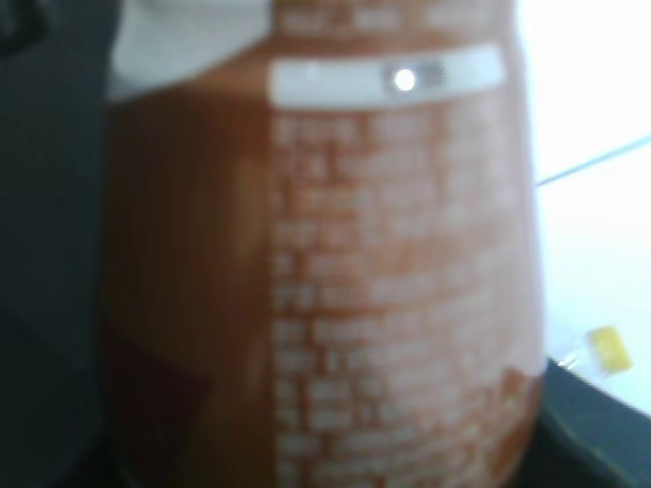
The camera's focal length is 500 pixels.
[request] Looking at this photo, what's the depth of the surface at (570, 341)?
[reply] roughly 362mm
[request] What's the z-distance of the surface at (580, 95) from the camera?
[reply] roughly 332mm
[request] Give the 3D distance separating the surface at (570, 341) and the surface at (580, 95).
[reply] roughly 172mm
